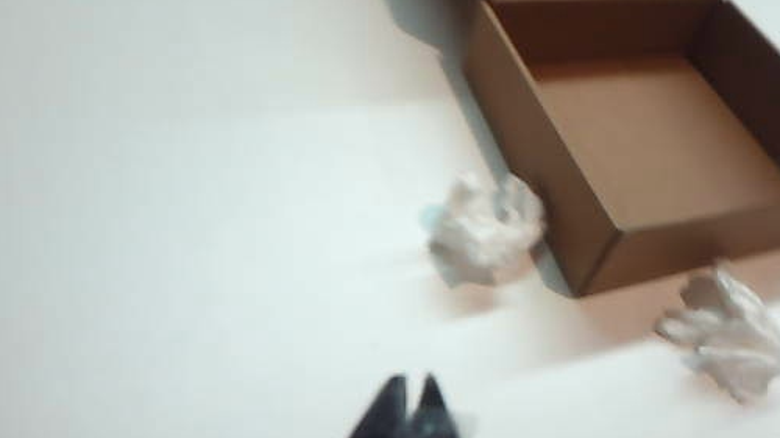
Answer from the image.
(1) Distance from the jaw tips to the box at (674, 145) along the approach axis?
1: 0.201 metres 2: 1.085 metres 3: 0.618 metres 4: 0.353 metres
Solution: 4: 0.353 metres
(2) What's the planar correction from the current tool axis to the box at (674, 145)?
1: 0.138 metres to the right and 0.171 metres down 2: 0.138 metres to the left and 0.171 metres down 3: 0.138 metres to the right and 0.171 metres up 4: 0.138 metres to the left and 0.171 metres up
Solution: 1: 0.138 metres to the right and 0.171 metres down
